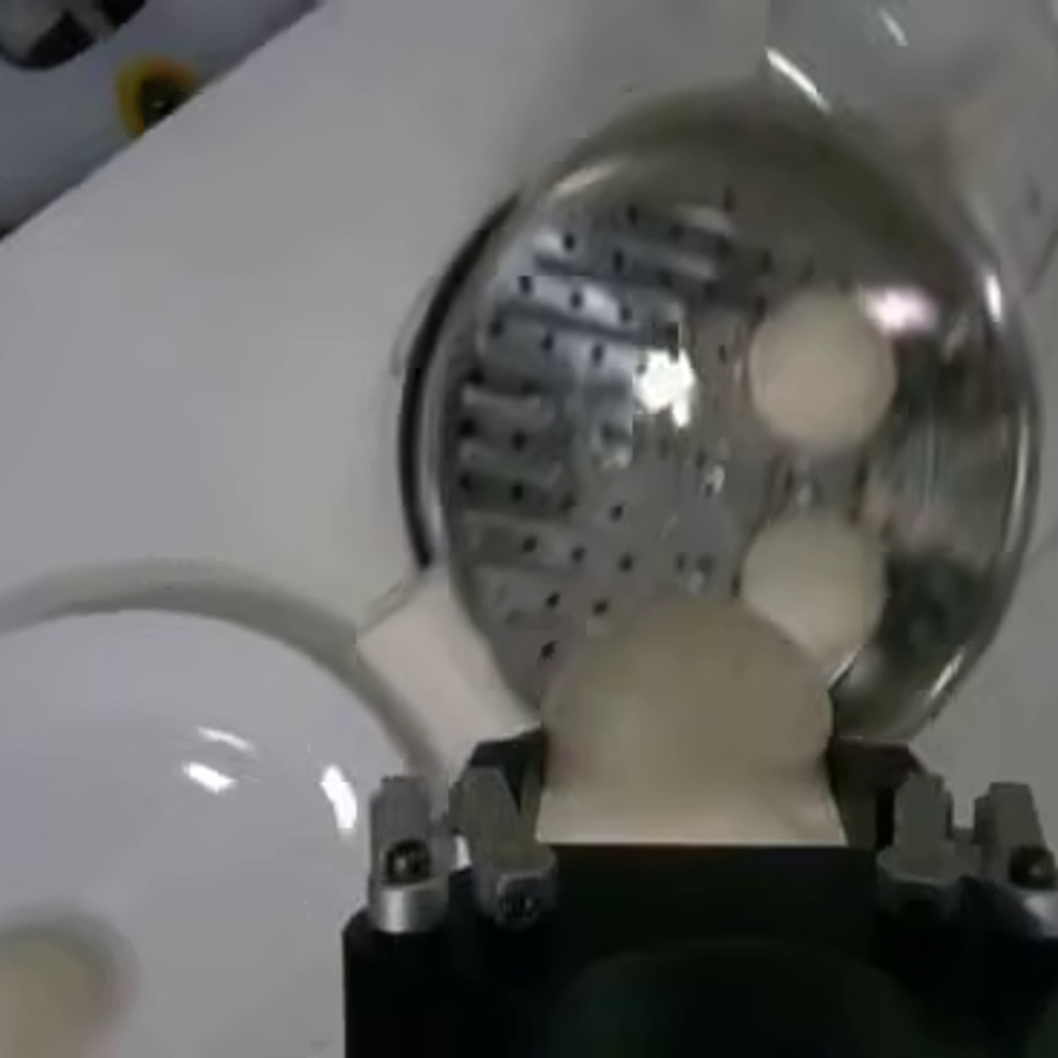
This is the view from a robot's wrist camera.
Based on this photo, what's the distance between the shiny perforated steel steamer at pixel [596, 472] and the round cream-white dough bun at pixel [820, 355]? Around 0.127 metres.
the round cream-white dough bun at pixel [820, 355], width Around 0.073 metres.
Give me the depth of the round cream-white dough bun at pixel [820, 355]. Around 0.465 metres.
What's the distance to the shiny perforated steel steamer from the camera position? Around 0.441 metres.
